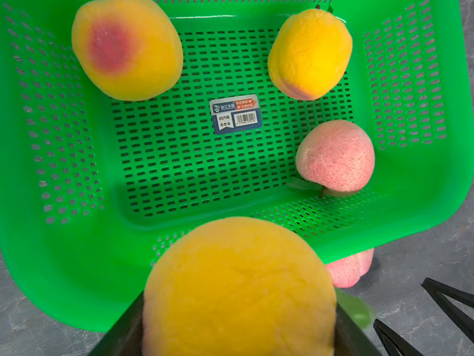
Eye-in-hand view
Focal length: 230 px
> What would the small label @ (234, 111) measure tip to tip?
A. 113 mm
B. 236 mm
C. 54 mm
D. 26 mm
C.
